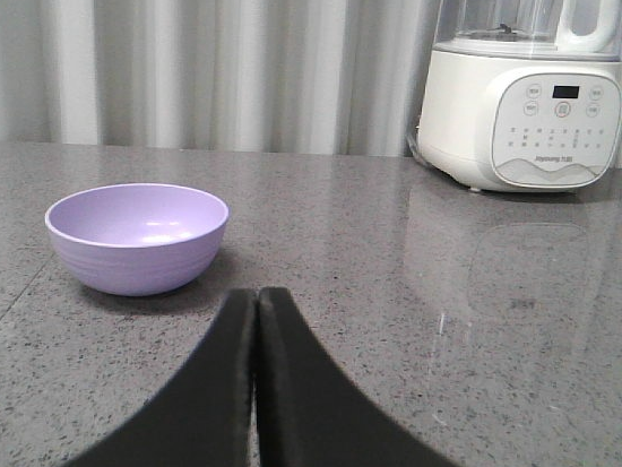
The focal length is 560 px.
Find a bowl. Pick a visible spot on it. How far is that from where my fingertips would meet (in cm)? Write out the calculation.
Where the fingertips would meet: at (261, 329), depth ≈ 12.0 cm
Bowl: at (138, 235), depth ≈ 47.8 cm
Ahead = object depth − fingertip depth = 47.8 − 12.0 = 35.8 cm
Right of the fingertips ≈ -10.4 cm
Down from the fingertips ≈ 1.0 cm
Straight-line distance = √(ahead² + right² + down²) = √(35.8² + (-10.4)² + 1.0²) = 37.3 cm
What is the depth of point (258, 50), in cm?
83.1
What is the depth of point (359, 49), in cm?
87.1
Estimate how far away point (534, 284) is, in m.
0.471
